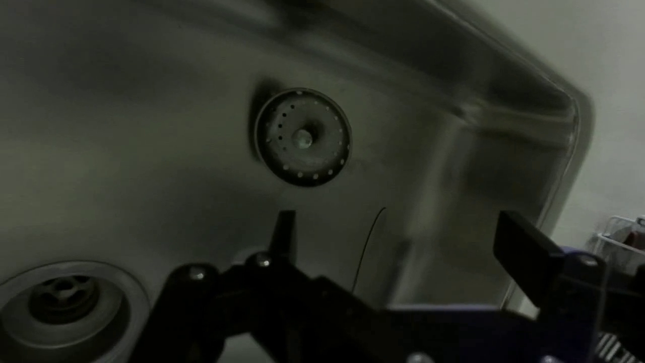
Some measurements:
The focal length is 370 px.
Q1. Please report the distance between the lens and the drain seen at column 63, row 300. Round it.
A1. 32 cm

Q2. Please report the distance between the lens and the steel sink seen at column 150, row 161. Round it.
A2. 27 cm

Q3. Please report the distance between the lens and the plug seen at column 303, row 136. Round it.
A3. 30 cm

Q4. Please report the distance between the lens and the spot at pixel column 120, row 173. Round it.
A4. 26 cm

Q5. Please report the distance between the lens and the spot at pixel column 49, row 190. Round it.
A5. 24 cm

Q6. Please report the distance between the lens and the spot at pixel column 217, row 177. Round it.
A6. 30 cm

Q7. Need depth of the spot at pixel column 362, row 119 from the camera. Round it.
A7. 36 cm

